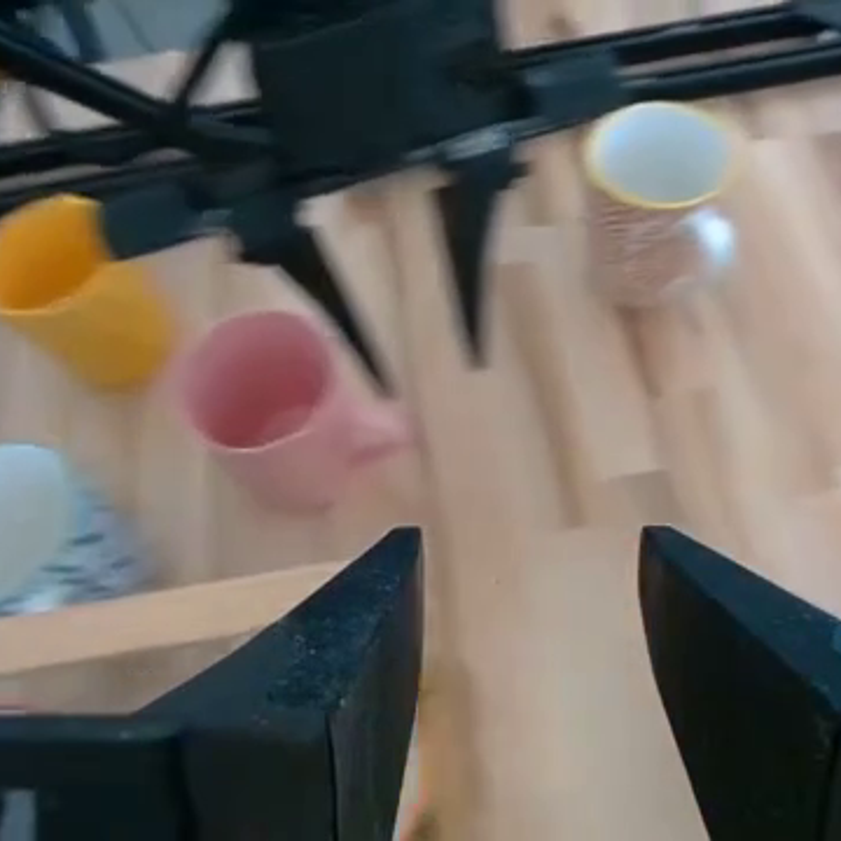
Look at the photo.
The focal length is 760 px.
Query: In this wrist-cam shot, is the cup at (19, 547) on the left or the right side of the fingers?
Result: My answer: left.
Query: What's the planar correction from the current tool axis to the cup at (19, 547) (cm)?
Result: Move the gripper 21.6 cm left and 11.8 cm down.
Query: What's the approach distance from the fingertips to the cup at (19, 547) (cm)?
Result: About 20.6 cm along the axis.
